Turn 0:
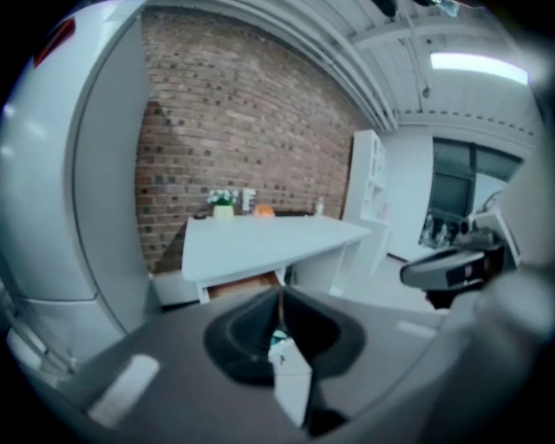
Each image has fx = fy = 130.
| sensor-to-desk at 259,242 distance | 49.6 centimeters |
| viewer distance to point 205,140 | 65.4 centimeters |
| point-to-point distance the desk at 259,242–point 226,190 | 44.5 centimeters |
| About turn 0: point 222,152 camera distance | 73.1 centimeters |
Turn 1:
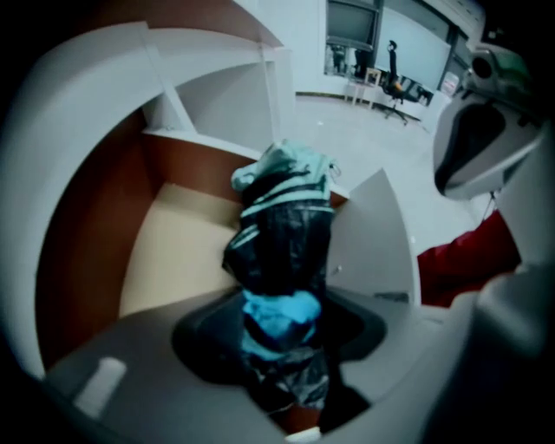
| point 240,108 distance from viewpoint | 46.5 centimeters |
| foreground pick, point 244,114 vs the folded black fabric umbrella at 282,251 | the folded black fabric umbrella at 282,251 |
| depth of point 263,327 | 6.5 centimeters |
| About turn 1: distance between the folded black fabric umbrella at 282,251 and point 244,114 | 68.0 centimeters |
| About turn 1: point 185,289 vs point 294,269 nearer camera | point 294,269 |
